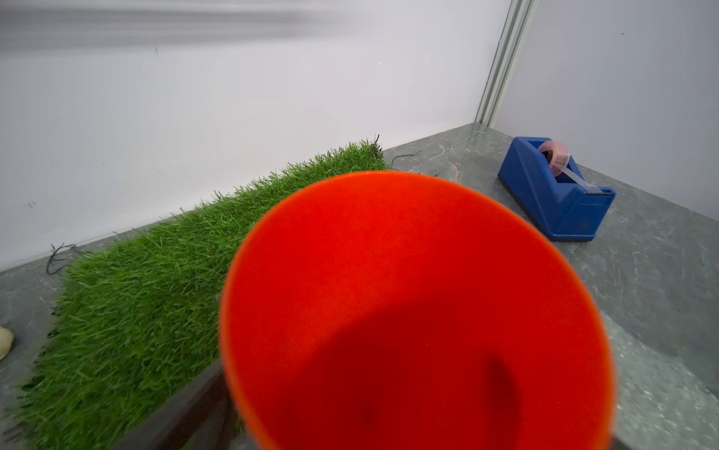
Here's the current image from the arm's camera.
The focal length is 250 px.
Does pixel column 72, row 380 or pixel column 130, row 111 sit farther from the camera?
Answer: Pixel column 130, row 111.
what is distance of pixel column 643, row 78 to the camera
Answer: ~0.407m.
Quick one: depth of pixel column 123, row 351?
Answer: ~0.168m.
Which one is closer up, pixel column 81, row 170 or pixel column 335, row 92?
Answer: Pixel column 81, row 170.
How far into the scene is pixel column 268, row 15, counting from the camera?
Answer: ~0.308m.
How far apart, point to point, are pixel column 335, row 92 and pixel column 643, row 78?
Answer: ~0.499m.
